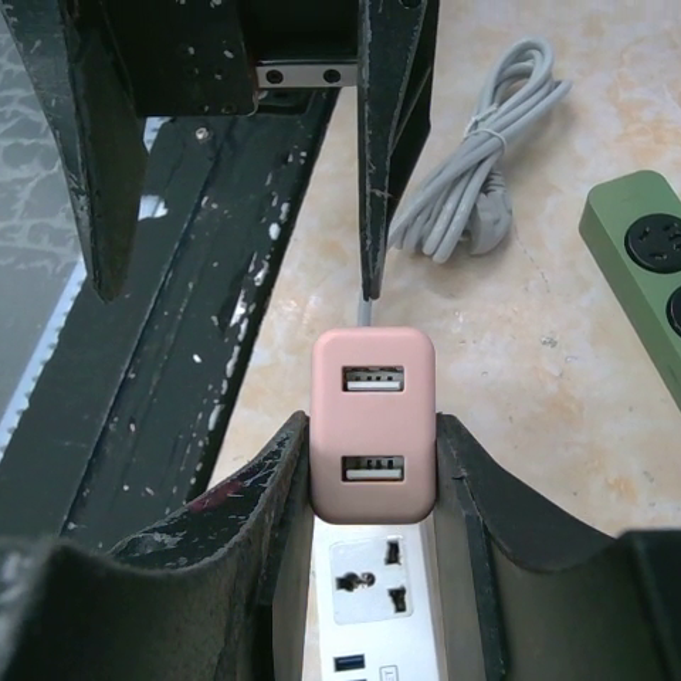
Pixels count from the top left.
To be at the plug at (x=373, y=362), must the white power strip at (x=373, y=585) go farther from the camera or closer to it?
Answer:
Closer.
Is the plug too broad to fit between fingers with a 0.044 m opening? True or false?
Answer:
False.
